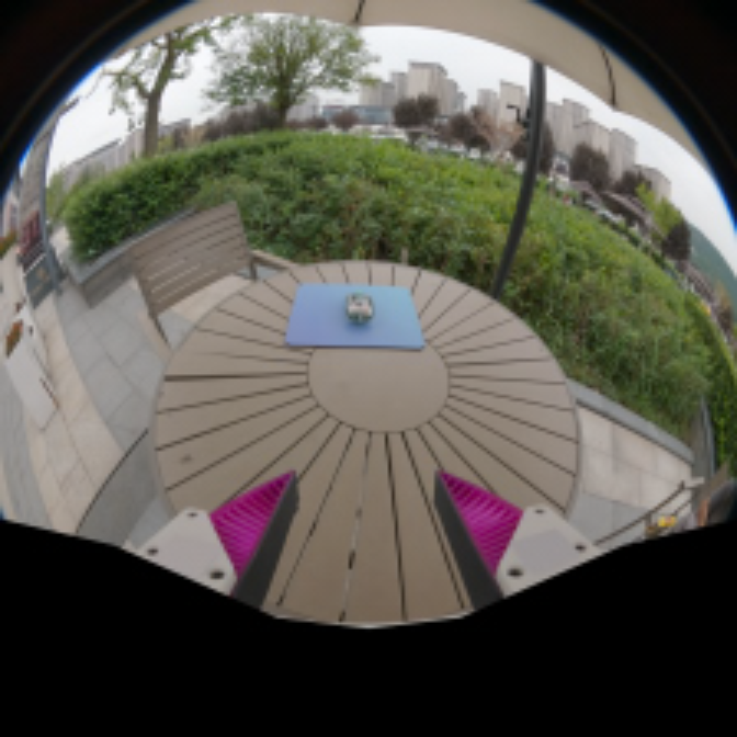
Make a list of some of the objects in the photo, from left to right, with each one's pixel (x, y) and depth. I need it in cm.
1. wooden bench: [176, 261]; 81.1 cm
2. blue mat: [317, 317]; 57.5 cm

